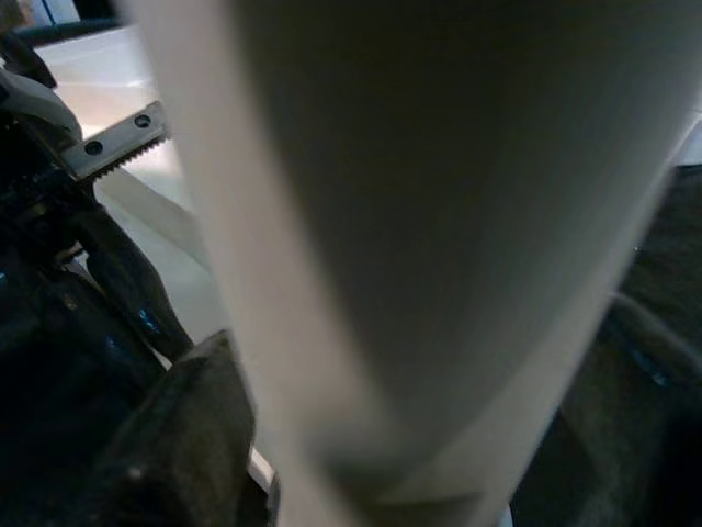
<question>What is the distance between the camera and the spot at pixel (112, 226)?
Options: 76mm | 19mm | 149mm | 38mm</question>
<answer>149mm</answer>
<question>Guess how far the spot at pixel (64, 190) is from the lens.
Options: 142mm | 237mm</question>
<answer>142mm</answer>
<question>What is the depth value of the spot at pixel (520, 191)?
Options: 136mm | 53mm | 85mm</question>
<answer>53mm</answer>
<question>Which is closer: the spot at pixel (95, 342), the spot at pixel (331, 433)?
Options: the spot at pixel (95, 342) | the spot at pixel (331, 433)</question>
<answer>the spot at pixel (331, 433)</answer>
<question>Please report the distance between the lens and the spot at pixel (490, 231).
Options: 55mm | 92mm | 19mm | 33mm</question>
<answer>55mm</answer>
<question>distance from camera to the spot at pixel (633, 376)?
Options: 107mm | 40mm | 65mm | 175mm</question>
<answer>65mm</answer>
